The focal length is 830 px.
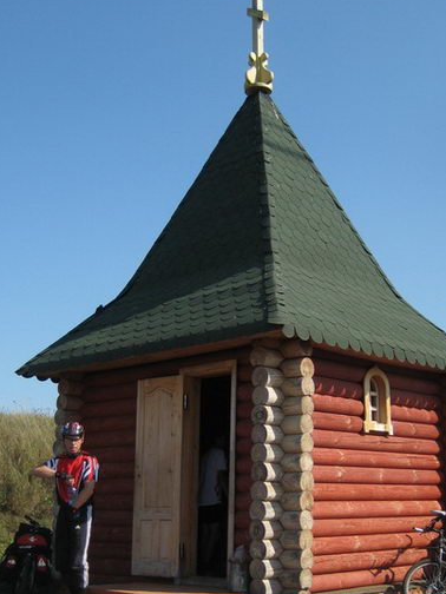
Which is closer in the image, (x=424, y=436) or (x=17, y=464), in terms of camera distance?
(x=424, y=436)

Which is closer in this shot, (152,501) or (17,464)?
(152,501)

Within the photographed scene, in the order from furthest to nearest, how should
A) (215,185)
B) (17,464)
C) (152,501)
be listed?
(17,464)
(215,185)
(152,501)

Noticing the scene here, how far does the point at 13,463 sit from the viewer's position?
678 inches

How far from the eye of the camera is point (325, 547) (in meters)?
9.03

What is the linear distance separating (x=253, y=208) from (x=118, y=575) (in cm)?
499

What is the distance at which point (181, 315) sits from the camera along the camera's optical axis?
9.80m

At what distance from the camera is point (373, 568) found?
32.0 feet

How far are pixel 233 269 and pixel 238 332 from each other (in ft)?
6.03

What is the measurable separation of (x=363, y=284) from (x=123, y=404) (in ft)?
12.3

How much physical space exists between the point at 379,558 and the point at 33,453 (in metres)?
9.92

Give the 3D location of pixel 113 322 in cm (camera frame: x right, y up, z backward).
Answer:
(-144, -34, -1091)

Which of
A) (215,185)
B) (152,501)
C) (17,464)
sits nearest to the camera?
(152,501)

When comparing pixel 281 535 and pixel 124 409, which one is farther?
pixel 124 409

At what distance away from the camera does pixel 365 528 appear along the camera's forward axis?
9.68 m

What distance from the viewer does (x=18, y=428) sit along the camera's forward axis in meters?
19.1

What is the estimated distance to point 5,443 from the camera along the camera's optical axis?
58.8 ft

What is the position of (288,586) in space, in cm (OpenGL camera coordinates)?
(67, -296, -842)

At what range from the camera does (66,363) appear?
34.5 ft

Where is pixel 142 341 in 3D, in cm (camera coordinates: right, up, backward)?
(-95, -52, -970)

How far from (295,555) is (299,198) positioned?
16.9ft

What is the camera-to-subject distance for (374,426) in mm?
10027

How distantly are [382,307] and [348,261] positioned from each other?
3.04ft
